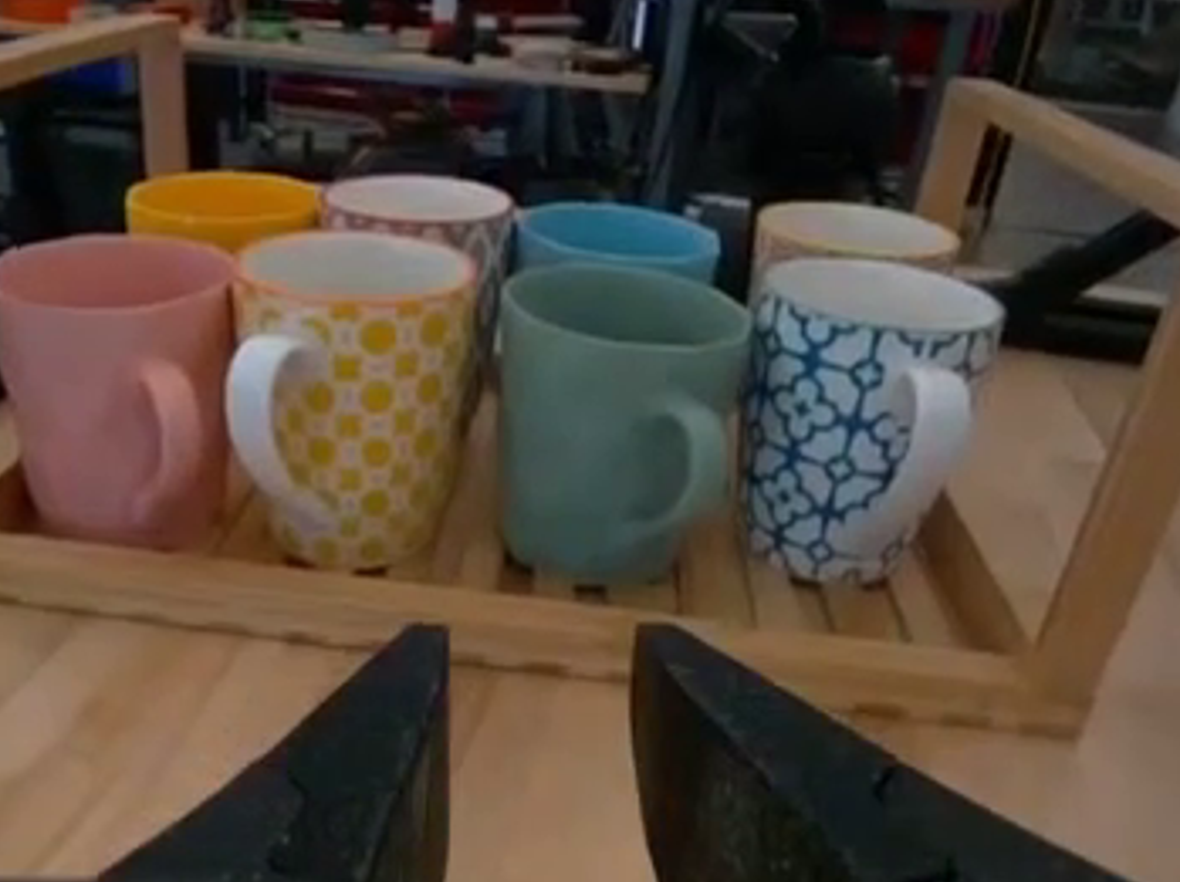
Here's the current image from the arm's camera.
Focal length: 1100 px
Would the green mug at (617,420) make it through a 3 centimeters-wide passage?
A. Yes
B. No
B
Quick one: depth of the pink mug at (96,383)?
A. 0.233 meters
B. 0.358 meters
B
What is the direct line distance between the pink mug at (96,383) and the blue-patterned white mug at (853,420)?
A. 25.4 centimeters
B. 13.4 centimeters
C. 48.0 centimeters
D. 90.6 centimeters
A
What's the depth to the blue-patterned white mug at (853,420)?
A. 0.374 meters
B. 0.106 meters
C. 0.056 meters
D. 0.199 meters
A
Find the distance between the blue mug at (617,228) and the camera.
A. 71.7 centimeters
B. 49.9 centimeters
B
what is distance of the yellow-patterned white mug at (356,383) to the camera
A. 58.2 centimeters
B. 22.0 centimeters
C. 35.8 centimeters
C
